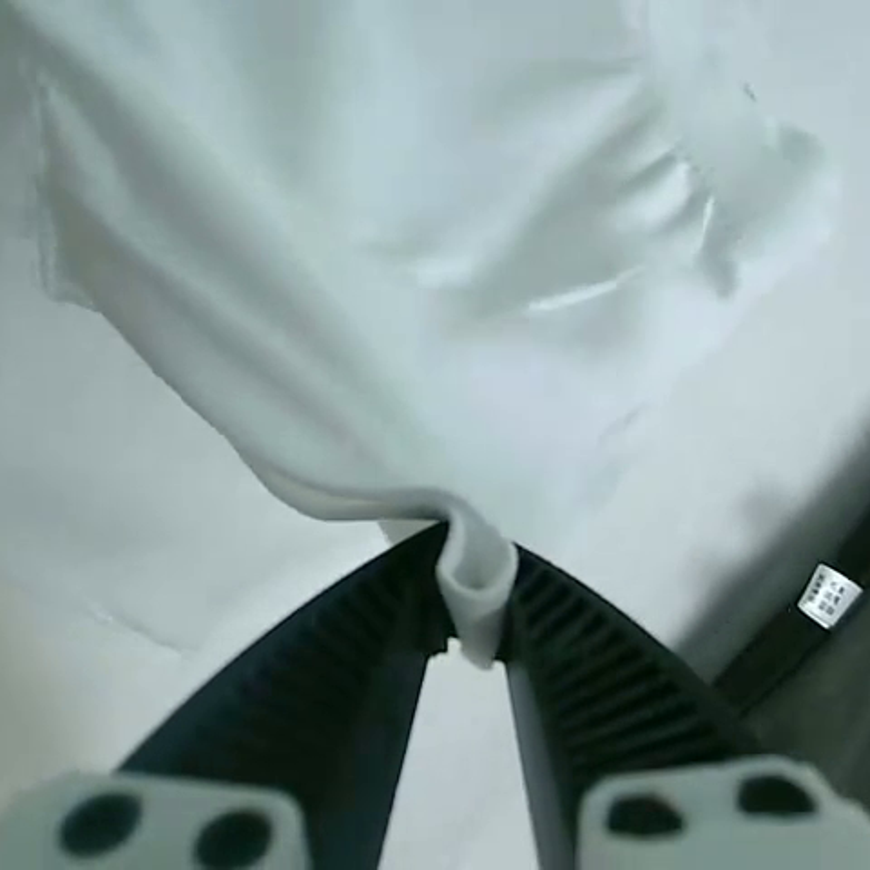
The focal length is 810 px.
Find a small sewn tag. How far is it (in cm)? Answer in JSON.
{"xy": [831, 591], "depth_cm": 22.5}
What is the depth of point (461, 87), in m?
0.21
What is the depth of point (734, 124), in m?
0.24
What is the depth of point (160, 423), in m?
0.20
